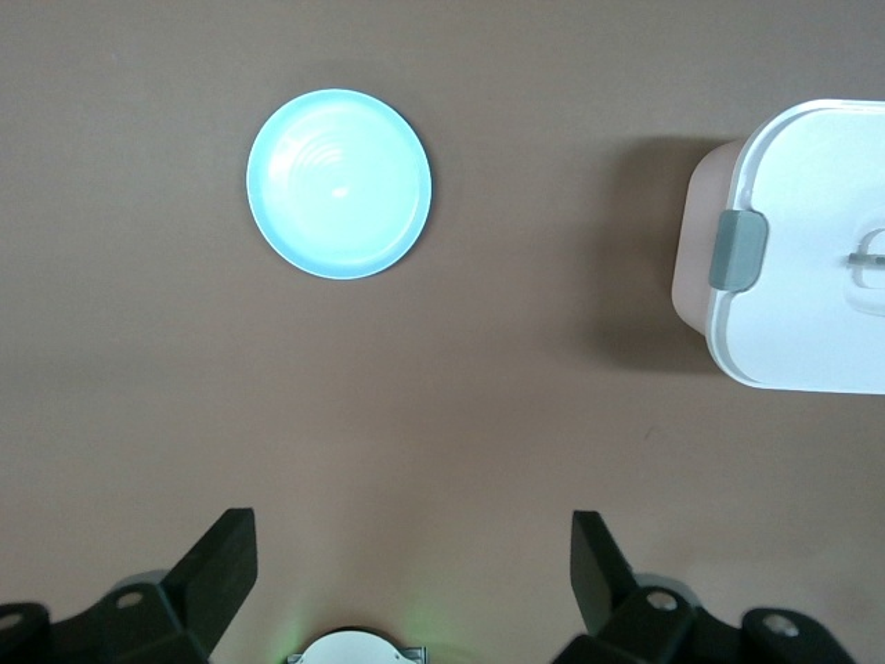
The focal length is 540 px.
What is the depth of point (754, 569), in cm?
70.3
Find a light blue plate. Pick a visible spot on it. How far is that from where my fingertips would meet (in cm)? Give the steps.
Where the fingertips would meet: pixel (413, 540), depth: about 16.4 cm
Light blue plate: pixel (339, 169), depth: about 54.6 cm
Ahead = object depth - fingertip depth = 54.6 - 16.4 = 38.2 cm
Right of the fingertips: about -9.9 cm
Down from the fingertips: about -23.4 cm
Distance = sqrt(ahead^2 + right^2 + down^2) = sqrt(38.2^2 + (-9.9)^2 + (-23.4)^2) = 45.9 cm
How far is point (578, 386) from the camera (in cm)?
62.5
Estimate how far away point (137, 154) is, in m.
0.540
